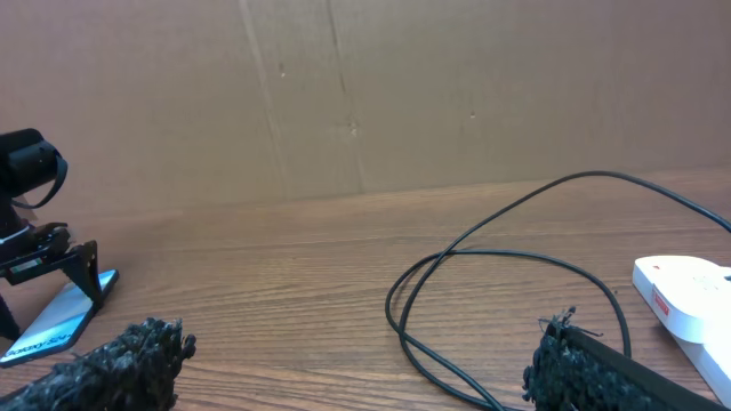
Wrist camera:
Prompt: gripper to the white adapter: go left or go right?
Response: Right.

Prompt: Along the line the hand is pointing, how far ahead of the fingertips does the white adapter lie? (Unit: millimeters)
Response: 161 mm.

